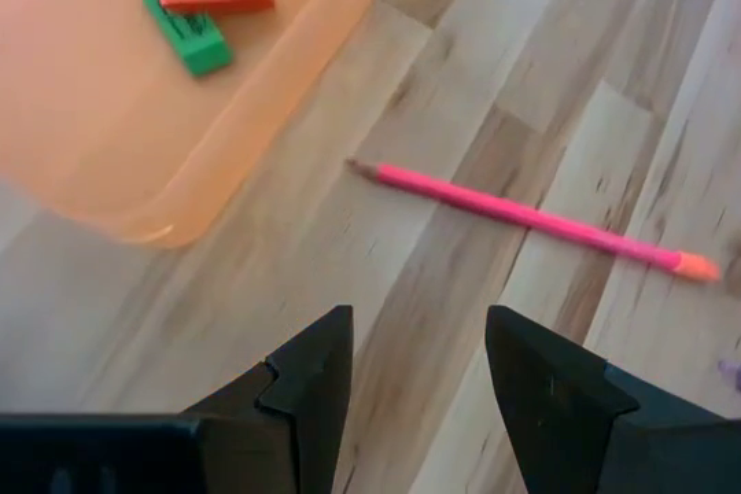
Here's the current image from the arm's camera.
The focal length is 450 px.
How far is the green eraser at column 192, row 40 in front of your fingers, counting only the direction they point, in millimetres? roughly 112 mm
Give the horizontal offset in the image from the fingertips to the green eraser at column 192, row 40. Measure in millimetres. left by 94 mm
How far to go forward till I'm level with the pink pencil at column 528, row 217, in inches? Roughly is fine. roughly 4 in
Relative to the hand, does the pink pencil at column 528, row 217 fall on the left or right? right
